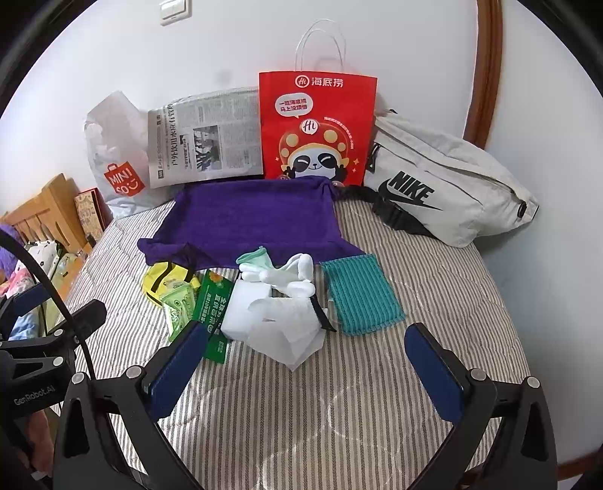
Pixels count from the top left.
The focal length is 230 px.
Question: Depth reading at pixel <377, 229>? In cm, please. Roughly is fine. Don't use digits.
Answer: forty-four centimetres

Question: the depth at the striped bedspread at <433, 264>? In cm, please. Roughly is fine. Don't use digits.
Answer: thirty-eight centimetres

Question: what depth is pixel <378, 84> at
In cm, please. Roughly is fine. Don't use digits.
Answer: forty-two centimetres

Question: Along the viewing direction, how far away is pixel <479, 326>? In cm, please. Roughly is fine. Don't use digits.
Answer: twenty-nine centimetres

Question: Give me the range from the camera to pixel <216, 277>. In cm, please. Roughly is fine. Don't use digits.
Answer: thirty-two centimetres

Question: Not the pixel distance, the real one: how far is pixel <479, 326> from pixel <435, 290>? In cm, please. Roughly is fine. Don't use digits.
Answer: ten centimetres

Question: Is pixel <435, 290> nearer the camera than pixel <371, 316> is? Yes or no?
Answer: no

